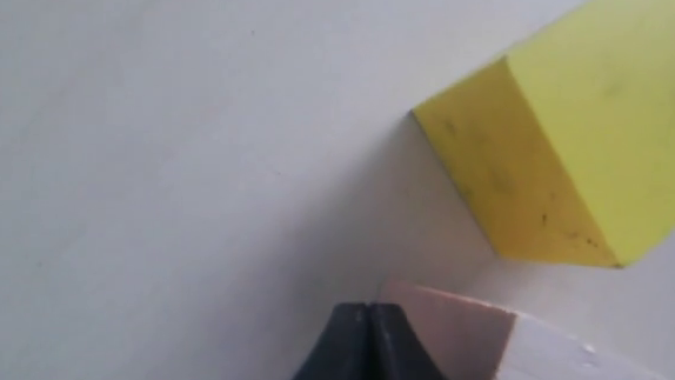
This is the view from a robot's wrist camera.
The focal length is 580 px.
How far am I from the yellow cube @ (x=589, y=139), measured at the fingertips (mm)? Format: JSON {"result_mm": 73}
